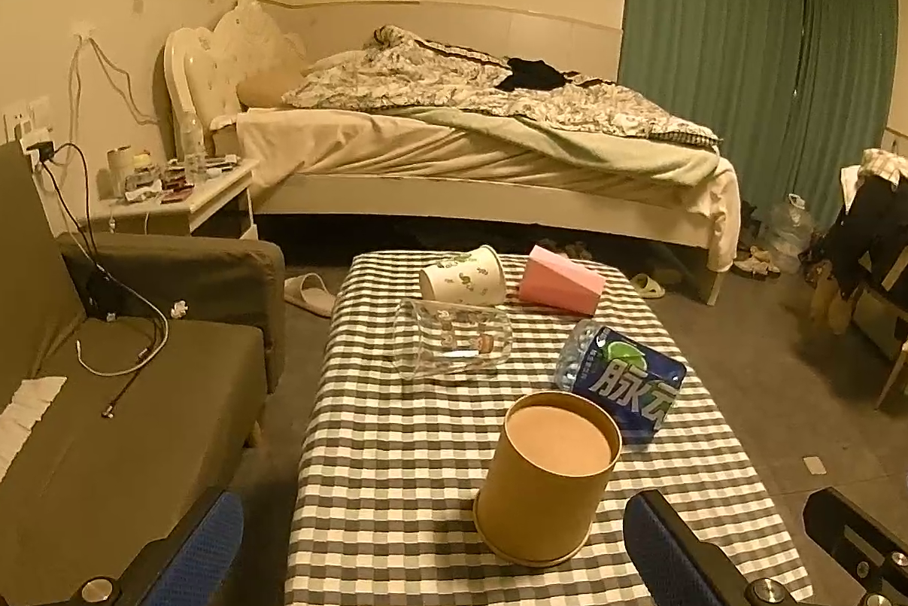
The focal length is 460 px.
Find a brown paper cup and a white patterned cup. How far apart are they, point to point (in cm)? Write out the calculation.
Brown paper cup: at (534, 512), depth ≈ 26.1 cm
White patterned cup: at (463, 278), depth ≈ 49.5 cm
Gap in the image plane ≈ 18.1 cm
Depth gap = 49.5 − 26.1 = 23.4 cm
Distance = √(gap in the image plane² + depth gap²) = √(18.1² + 23.4²) = 29.6 cm
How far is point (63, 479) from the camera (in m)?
0.513
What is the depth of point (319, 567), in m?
0.274
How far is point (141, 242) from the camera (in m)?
0.828
